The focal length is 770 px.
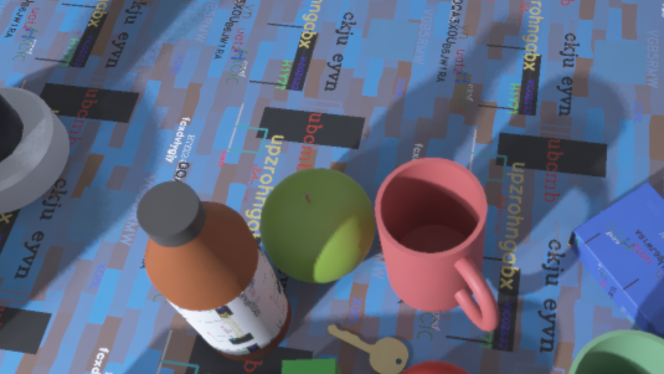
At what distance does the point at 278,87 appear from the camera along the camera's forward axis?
615 mm

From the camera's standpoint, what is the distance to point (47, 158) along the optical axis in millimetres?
580

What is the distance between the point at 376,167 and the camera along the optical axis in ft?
1.866

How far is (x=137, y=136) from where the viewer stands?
24.06 inches

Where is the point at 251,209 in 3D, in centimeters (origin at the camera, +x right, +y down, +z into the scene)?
(-5.7, 1.6, 56.7)

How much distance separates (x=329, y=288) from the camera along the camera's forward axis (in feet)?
1.738

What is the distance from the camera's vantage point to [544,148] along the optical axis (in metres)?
0.556

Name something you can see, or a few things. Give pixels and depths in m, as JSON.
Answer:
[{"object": "bottle", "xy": [212, 271], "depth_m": 0.405}, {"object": "box", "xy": [650, 262], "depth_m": 0.477}, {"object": "key", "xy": [377, 352], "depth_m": 0.500}, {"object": "mug", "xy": [433, 224], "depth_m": 0.535}]

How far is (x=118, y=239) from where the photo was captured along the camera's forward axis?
1.873 feet

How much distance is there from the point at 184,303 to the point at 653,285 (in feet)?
0.934

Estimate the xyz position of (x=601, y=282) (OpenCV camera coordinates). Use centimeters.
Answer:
(17.9, 6.4, 49.8)

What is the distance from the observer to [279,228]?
485mm
